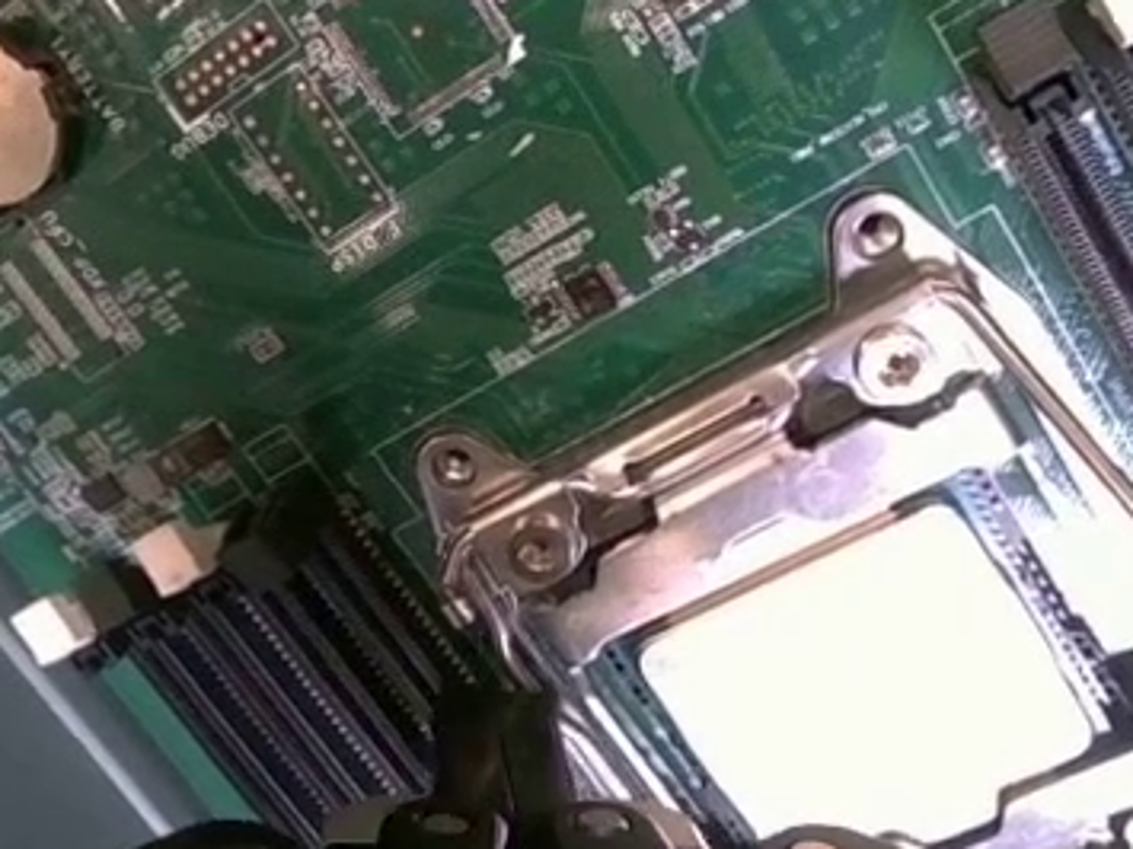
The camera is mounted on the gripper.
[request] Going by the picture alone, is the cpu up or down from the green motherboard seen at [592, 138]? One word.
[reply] Down
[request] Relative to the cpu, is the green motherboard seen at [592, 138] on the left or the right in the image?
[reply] Left
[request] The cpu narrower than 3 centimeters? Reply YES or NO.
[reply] NO
